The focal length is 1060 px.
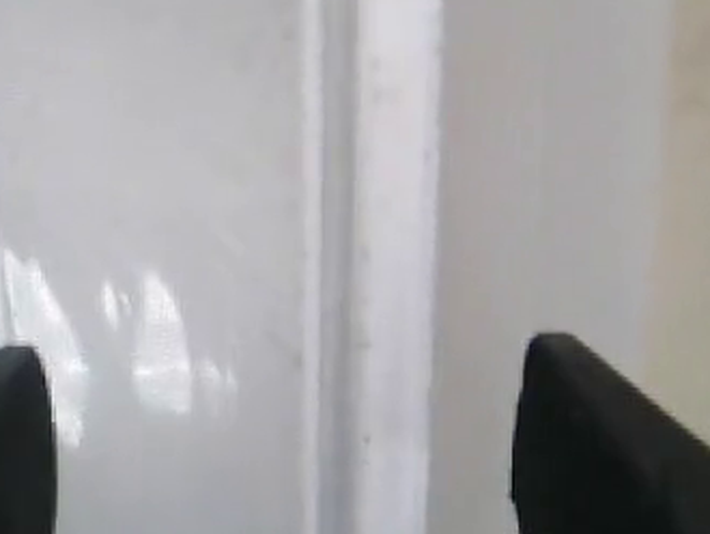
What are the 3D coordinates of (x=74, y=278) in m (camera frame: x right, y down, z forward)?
(-0.055, 0.002, 0.207)

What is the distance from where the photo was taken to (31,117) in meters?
0.202

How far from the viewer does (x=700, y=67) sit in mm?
158

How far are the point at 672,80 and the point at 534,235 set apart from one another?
4.0 centimetres

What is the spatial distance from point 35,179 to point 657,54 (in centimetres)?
11.9

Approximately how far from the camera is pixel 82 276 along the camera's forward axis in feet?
0.674

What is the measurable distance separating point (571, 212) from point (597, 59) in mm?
27

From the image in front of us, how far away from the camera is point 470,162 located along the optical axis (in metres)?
0.199

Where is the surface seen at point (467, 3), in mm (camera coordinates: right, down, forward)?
(20, -47, 189)

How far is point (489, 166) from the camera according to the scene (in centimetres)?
19.6

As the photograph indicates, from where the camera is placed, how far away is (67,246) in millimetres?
206

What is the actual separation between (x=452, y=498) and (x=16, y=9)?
0.428 ft

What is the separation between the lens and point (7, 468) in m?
0.107

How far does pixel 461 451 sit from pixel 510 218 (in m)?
0.052

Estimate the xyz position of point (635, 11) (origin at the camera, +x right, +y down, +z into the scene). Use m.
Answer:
(0.043, -0.039, 0.164)

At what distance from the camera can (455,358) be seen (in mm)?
216

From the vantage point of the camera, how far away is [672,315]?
0.571 ft
